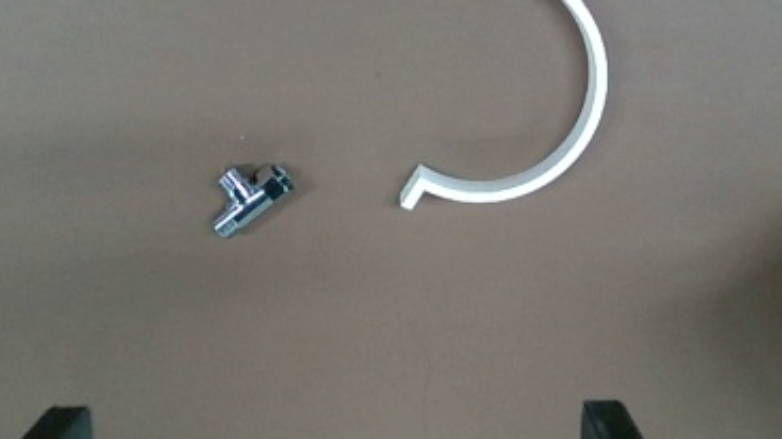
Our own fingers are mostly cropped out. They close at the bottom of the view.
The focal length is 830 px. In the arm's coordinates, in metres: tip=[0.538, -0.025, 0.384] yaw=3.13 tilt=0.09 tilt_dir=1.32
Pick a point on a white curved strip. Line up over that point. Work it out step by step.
White curved strip: at (427, 180)
Spot straight below the gripper: (391, 101)
Offset right in the image: about 0.024 m
Offset up in the image: about -0.050 m
Image right, in the arm's axes = (cos(yaw), sin(yaw)) = (cos(3.13), sin(3.13)) = (-1.000, 0.012)
Image up, in the arm's axes = (-sin(yaw), cos(yaw)) = (-0.012, -1.000)
Move = offset right * image right + offset up * image up = 0.024 * (-1.000, 0.012) + (-0.050) * (-0.012, -1.000) = (-0.023, 0.050) m
Goal = tip + move = (0.538, -0.025) + (-0.023, 0.050) = (0.515, 0.025) m
Distance to move = sqrt((-0.023)^2 + 0.050^2) = 0.055 m
Lined up already (within 0.02 m)? 0.055 >= 0.02, so no
